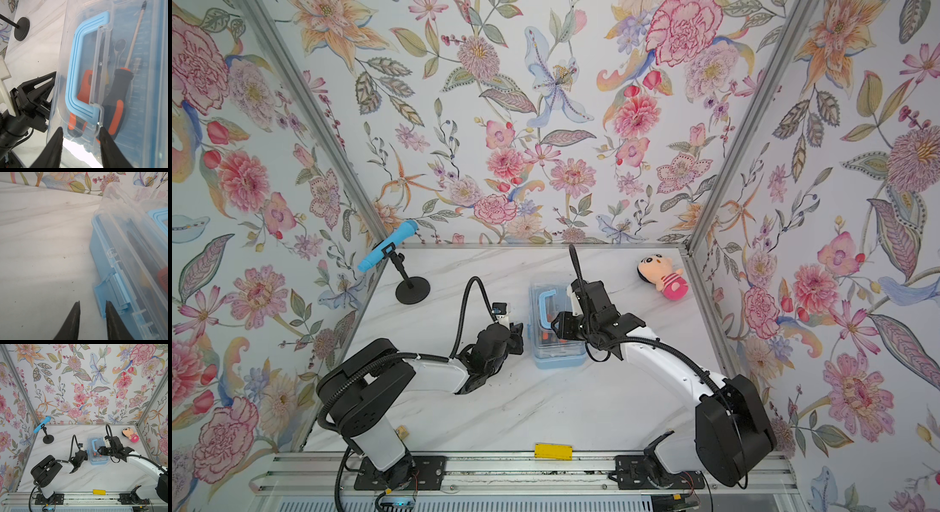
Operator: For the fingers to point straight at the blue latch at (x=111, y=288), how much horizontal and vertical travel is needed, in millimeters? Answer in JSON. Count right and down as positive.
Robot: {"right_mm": 23, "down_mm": 0}
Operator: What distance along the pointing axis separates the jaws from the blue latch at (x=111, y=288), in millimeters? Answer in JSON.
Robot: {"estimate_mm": 24}
